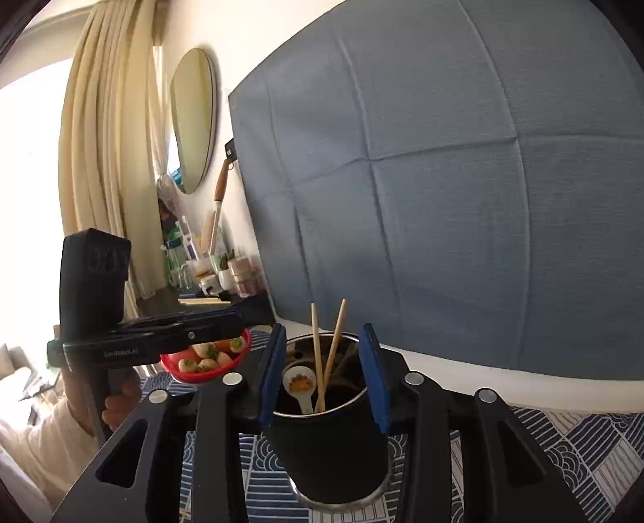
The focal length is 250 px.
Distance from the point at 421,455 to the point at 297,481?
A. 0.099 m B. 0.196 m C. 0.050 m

B.

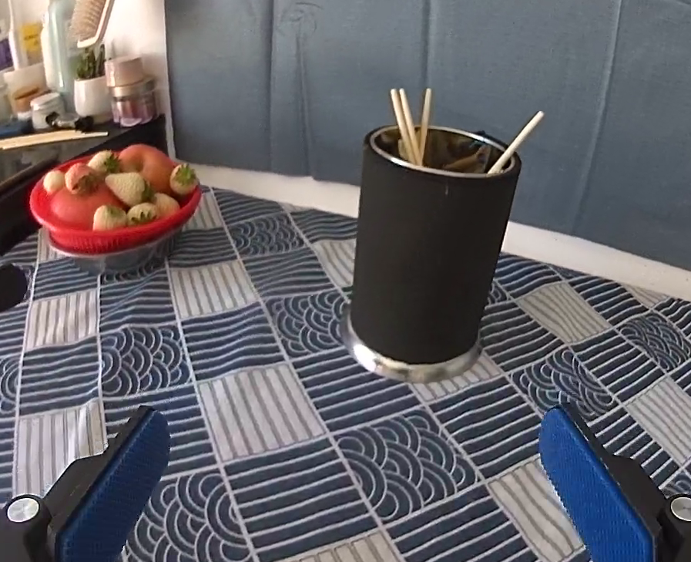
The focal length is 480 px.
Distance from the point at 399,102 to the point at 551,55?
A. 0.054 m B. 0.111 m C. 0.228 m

C.

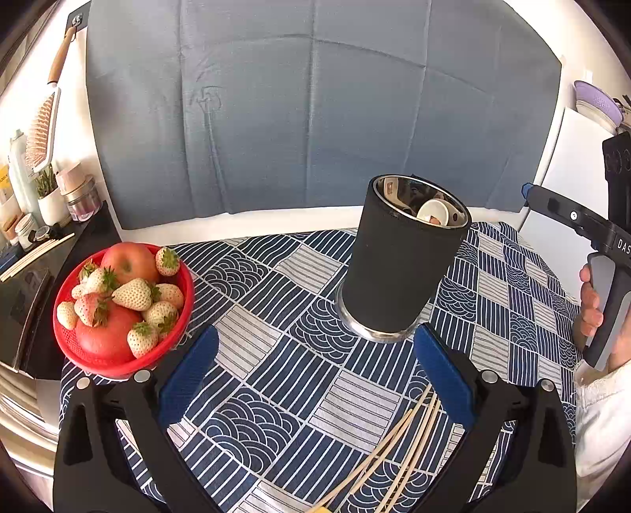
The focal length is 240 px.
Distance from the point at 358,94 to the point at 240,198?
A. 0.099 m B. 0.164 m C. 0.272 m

C.

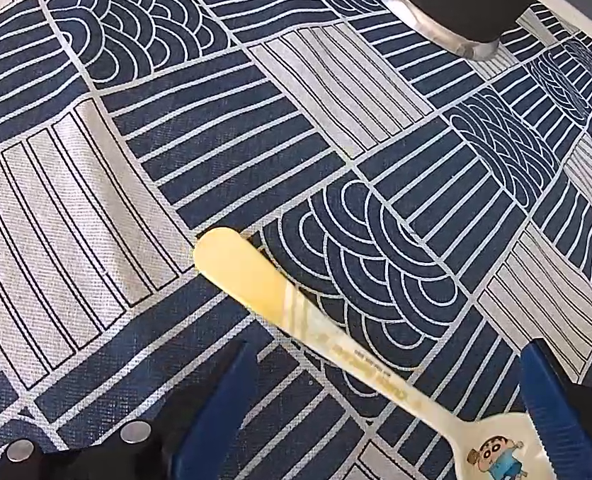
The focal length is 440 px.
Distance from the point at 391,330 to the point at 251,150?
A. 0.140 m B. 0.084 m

B.

